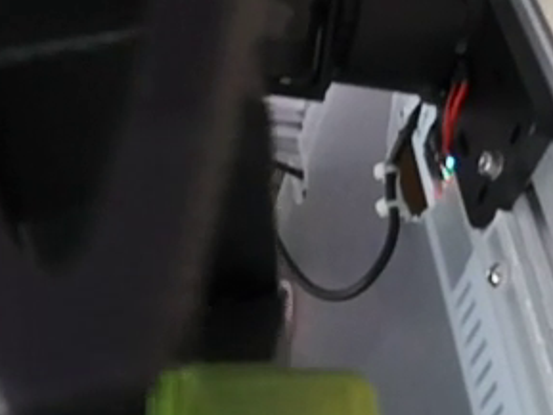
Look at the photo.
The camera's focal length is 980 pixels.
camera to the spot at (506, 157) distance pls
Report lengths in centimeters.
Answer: 39.6 cm
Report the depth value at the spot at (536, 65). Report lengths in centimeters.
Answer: 39.6 cm
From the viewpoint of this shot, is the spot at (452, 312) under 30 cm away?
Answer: Nope
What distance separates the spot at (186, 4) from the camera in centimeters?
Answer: 10.7 cm
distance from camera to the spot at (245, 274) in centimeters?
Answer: 17.9 cm
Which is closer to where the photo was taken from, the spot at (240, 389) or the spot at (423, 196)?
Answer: The spot at (240, 389)
